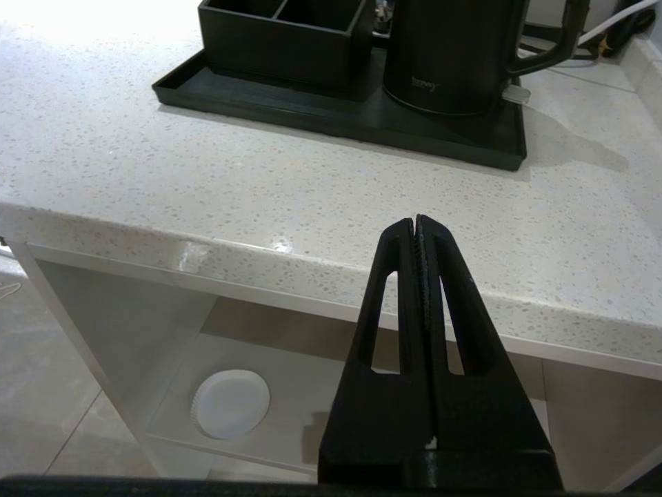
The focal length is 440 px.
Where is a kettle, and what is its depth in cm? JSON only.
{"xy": [455, 63], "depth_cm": 41.8}
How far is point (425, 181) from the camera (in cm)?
37.3
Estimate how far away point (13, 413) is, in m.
1.07
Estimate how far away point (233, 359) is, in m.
0.69
